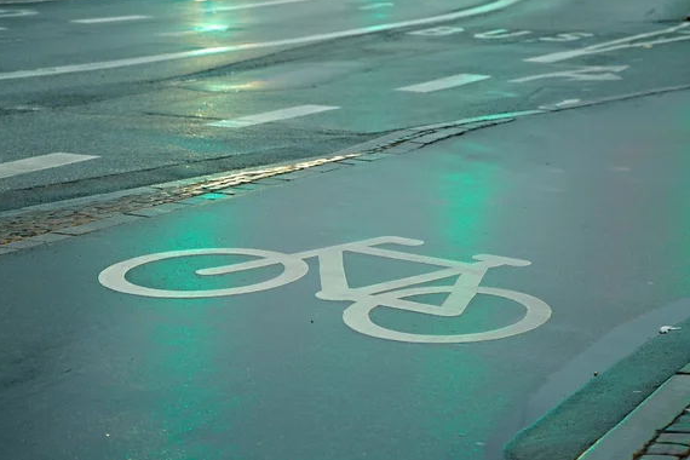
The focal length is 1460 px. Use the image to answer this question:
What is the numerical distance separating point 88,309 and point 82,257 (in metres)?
1.16

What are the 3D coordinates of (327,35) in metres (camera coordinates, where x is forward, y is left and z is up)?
(23.30, 0.28, 3.10)

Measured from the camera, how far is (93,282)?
778 centimetres

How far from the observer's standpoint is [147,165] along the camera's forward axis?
1180cm

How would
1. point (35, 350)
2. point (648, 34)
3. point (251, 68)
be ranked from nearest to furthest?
point (35, 350) → point (251, 68) → point (648, 34)

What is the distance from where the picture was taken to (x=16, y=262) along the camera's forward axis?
819 centimetres

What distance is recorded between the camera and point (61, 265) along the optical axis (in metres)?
8.15

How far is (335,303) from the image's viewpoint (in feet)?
24.4

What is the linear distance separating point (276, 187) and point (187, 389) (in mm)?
4570

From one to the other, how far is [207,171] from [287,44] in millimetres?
10559

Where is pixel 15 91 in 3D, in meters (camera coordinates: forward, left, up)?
(16.20, 3.66, 1.54)

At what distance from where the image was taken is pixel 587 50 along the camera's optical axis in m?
21.3

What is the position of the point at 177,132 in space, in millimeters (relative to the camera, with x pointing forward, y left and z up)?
(13451, 1543, 897)

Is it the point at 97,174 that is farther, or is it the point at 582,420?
the point at 97,174

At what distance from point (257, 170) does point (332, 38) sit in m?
11.8

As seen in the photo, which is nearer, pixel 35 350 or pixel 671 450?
pixel 671 450

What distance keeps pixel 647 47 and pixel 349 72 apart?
18.1ft

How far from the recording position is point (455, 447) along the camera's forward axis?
5473mm

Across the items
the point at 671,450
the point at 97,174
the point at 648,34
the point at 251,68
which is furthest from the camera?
the point at 648,34

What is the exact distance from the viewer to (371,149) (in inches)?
480

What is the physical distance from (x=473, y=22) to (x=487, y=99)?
10.6 metres

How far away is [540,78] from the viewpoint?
58.8ft

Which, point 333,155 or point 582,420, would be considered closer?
point 582,420
